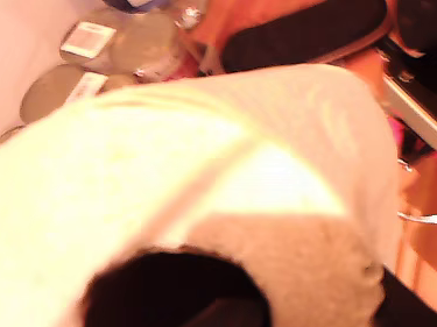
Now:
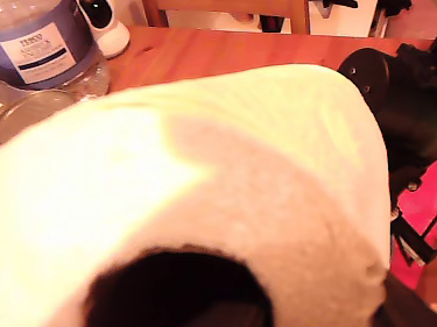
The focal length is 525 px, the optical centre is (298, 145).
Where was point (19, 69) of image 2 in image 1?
out of view
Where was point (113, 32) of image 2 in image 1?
out of view
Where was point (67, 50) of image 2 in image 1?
out of view
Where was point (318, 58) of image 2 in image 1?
out of view
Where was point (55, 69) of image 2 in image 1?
out of view
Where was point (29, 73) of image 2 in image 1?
out of view
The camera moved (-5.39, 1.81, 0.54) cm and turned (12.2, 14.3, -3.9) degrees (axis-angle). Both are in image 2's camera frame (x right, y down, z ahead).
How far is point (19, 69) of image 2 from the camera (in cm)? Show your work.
Match in image 1: out of view, so can't triangulate
Estimated depth ≈ 70.7 cm
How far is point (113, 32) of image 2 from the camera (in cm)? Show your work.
Match in image 1: out of view, so can't triangulate
Estimated depth ≈ 88.1 cm
